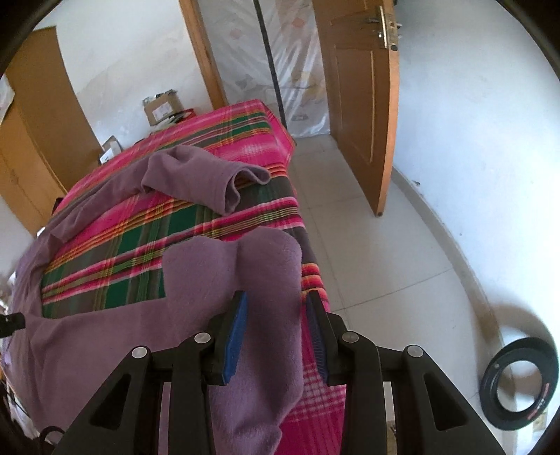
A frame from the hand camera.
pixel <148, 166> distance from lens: 0.241 m
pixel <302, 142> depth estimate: 1.642 m
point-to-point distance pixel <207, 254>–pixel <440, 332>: 0.920 m
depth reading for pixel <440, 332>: 0.623 m
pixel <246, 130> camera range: 0.334 m
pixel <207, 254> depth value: 0.126 m
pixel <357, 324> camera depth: 0.742 m
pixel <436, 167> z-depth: 0.771 m
